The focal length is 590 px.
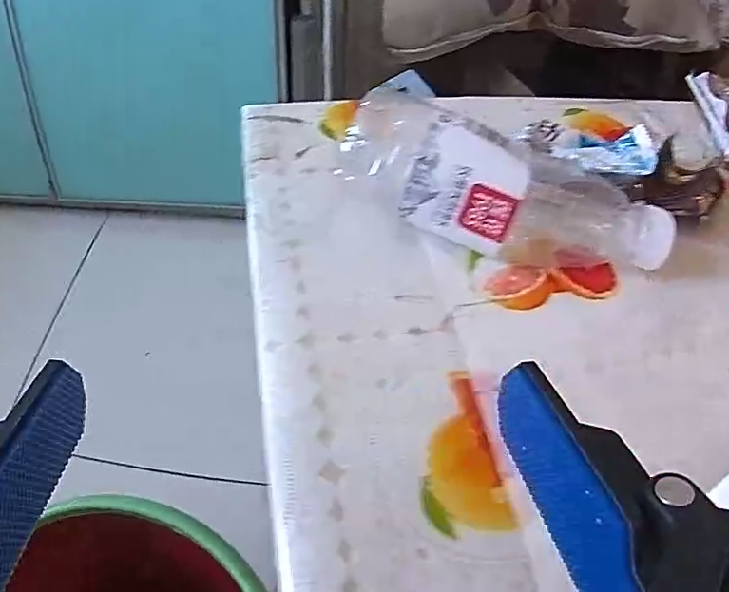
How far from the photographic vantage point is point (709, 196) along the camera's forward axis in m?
0.309

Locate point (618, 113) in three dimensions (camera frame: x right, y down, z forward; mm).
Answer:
(201, -134, 409)

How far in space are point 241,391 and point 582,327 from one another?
1.860ft

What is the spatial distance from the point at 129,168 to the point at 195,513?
56.3 cm

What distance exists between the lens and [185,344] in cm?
79.4

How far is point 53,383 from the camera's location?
94 mm

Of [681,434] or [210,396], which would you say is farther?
[210,396]

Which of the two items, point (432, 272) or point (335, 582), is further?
point (432, 272)

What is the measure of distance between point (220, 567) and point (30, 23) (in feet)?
2.538

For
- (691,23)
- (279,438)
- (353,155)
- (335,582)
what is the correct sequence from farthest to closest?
(691,23)
(353,155)
(279,438)
(335,582)

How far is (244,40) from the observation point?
73.0 cm

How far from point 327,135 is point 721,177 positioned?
267mm

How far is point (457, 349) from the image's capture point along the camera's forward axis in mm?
247

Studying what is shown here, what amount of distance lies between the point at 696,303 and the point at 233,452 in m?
0.563

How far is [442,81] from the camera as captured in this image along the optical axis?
78.2cm

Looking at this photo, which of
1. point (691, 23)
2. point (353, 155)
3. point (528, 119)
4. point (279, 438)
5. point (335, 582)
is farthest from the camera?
point (691, 23)

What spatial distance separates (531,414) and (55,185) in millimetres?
1010

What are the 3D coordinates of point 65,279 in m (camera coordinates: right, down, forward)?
(-0.478, -0.016, 0.853)

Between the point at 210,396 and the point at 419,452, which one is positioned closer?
the point at 419,452

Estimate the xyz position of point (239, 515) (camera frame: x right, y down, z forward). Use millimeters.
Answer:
(-136, 257, 633)

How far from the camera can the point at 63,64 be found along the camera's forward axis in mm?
742

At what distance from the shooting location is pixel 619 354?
24.9 centimetres

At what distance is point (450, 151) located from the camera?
0.253 meters
